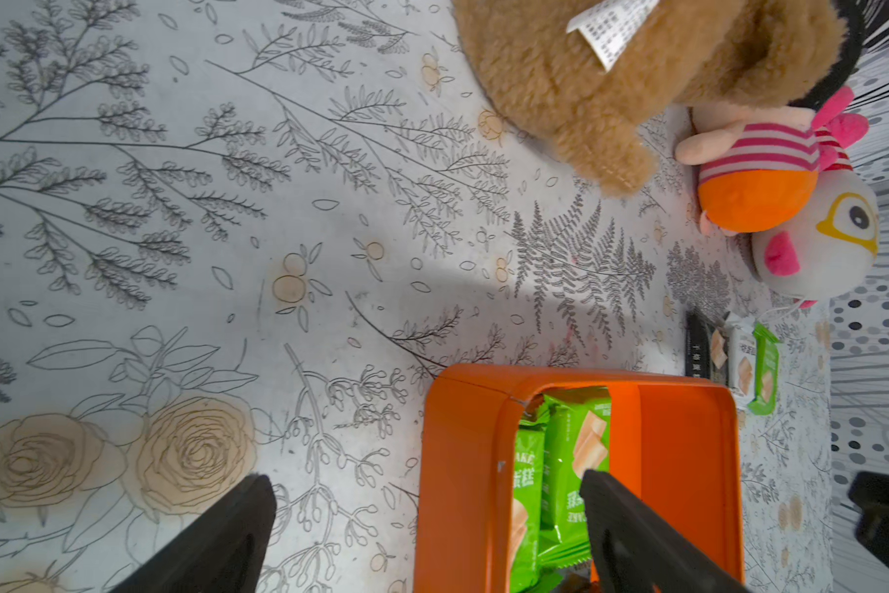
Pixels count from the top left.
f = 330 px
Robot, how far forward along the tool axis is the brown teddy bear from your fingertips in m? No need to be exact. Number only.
0.18
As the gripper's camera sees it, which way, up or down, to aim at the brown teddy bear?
up
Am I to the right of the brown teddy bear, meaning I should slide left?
No
